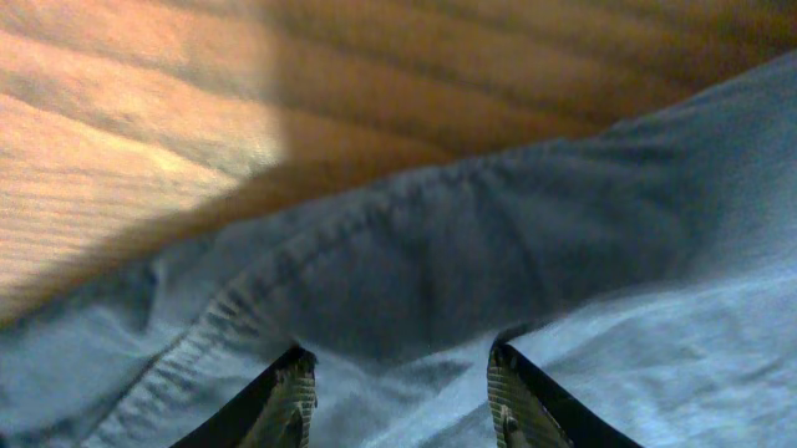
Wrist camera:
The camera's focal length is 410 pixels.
**Report the depth value at the grey garment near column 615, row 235.**
It's about 10.8 cm away.

**Left of the end effector or right of it, where's the grey garment?**
For the grey garment, it's right.

**Vertical offset of the grey garment w.r.t. gripper axis, end-effector frame.**
2.2 cm up in the tool frame.

